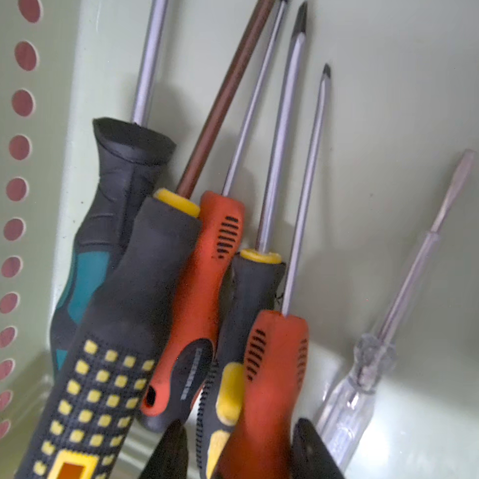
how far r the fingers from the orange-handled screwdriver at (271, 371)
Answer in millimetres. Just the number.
23
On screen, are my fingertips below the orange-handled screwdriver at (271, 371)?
yes
